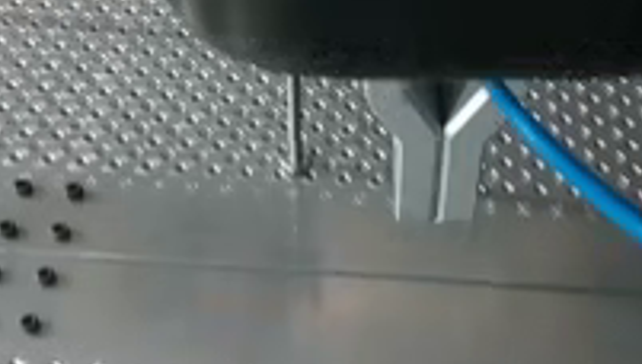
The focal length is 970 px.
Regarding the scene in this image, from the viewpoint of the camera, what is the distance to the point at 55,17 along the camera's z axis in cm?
68.3

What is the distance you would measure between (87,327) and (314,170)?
0.163 m

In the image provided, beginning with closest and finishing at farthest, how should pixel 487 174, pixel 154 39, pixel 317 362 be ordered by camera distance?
pixel 317 362, pixel 487 174, pixel 154 39

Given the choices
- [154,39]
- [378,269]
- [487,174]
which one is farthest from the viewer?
[154,39]

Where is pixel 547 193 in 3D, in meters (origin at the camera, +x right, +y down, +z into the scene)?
(0.138, 0.007, 0.584)

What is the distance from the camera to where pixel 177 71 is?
651mm

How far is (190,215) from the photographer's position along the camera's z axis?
0.577 metres

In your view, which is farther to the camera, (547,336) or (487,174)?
(487,174)

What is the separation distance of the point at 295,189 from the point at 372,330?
4.19 inches

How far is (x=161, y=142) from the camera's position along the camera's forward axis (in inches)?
24.12

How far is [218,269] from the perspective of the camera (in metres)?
0.552

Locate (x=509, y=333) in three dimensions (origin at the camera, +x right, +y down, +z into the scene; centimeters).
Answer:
(10.2, 8.2, 52.2)

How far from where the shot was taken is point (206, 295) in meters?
0.542

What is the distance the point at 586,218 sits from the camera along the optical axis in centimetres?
57.1

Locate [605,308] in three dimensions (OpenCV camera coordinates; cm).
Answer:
(15.7, 7.0, 53.3)

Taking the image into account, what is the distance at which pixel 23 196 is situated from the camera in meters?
0.584

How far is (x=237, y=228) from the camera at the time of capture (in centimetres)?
57.1

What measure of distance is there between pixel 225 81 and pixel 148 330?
19.1 cm

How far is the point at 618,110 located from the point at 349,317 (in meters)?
0.236

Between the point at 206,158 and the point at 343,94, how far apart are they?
102mm

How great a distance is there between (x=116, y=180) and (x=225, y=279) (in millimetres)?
99

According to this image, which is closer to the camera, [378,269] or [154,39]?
[378,269]
